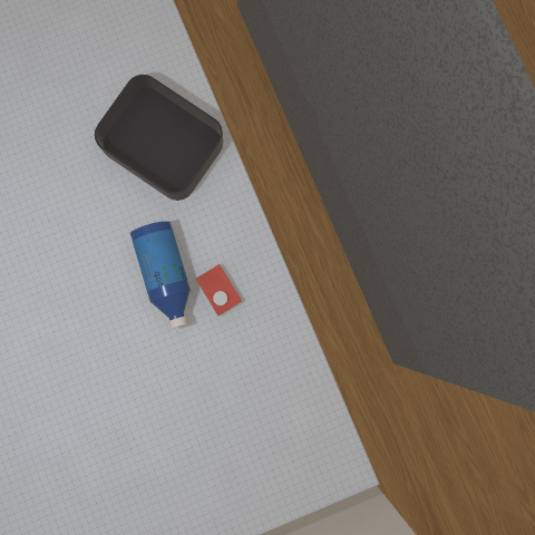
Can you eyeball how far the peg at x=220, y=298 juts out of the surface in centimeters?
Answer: Approx. 0.8 cm
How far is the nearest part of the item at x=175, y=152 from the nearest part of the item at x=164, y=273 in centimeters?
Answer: Approx. 4.4 cm
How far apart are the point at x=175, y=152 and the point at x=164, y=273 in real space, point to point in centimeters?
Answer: Approx. 22.8 cm
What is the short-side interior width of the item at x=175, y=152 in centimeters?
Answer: Approx. 14.1 cm
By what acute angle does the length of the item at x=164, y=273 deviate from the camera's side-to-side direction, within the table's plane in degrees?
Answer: Approx. 73 degrees
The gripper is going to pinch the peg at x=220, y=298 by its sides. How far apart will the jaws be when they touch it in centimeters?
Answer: Approx. 2.4 cm
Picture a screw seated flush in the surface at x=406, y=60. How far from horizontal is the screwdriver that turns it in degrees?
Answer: Approx. 0 degrees
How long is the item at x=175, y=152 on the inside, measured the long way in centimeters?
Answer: Approx. 17.9 cm
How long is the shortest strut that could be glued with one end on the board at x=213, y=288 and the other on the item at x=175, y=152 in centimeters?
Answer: Approx. 13.1 cm
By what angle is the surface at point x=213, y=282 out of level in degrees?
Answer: Approx. 0 degrees
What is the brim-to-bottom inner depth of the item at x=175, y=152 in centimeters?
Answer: Approx. 4.9 cm
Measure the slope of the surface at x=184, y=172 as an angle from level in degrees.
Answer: Approx. 0 degrees
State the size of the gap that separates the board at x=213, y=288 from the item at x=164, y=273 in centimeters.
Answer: Approx. 1.5 cm
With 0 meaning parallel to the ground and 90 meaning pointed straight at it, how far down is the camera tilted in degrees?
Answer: Approx. 84 degrees
